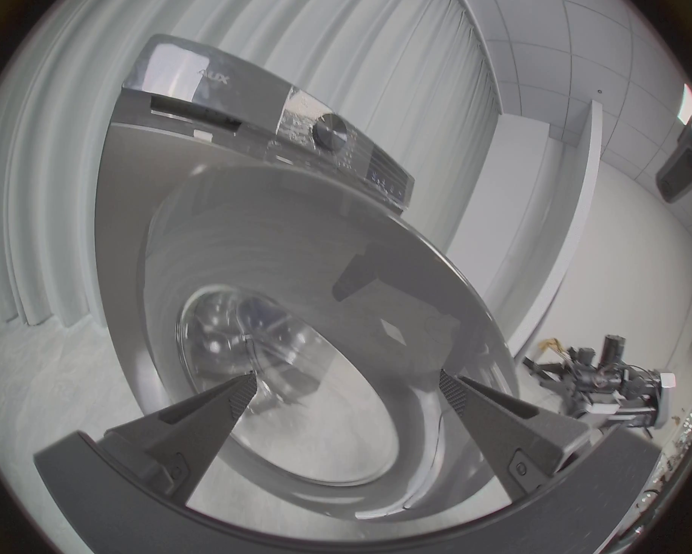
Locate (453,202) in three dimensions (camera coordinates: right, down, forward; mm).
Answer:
(1128, -779, 1835)

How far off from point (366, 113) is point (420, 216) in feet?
3.242

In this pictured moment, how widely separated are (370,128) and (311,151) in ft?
2.854

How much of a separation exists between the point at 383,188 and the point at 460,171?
1.835m

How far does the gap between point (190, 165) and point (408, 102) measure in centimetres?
128.1

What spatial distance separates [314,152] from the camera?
0.269 m

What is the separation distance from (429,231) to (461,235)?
684 mm

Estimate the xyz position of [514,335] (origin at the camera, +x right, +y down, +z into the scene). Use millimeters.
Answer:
(1460, 507, 1337)

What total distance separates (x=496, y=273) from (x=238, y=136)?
2.555 meters

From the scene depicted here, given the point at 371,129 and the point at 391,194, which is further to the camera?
the point at 371,129

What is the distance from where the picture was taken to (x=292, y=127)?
0.756 ft

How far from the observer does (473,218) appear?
2042mm

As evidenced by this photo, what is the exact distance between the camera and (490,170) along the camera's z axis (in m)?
1.826

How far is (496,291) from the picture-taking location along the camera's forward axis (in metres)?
1.953

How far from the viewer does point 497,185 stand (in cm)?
180.6

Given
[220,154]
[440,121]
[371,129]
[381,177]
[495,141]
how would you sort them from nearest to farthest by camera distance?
[220,154] < [381,177] < [371,129] < [440,121] < [495,141]

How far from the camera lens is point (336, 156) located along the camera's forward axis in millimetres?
295

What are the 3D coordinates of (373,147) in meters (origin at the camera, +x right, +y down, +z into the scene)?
(0.055, -0.255, 0.341)

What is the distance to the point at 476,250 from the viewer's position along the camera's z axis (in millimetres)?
2051

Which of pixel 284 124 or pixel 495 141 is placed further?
pixel 495 141

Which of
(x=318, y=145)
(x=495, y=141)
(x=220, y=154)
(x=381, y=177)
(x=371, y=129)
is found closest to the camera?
(x=220, y=154)

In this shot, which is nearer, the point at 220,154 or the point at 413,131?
the point at 220,154

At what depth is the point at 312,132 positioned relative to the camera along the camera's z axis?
0.823ft
